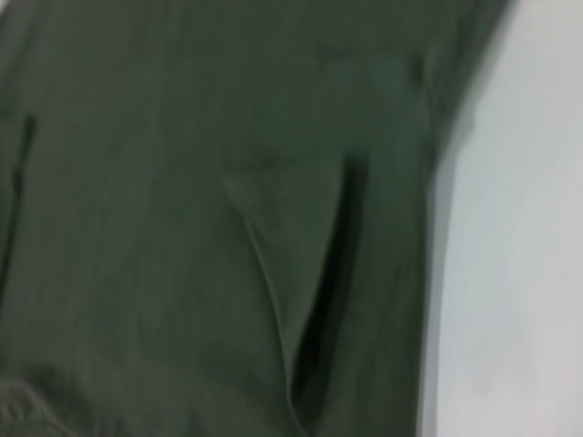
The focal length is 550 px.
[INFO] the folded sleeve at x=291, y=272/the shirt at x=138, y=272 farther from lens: The shirt
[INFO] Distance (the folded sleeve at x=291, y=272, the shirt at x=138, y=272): 123 mm
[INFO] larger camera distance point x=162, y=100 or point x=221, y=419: Point x=162, y=100
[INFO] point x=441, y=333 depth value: 261 mm
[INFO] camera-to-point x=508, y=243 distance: 256 mm
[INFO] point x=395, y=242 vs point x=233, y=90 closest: Point x=395, y=242
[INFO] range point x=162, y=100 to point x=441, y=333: 265 mm
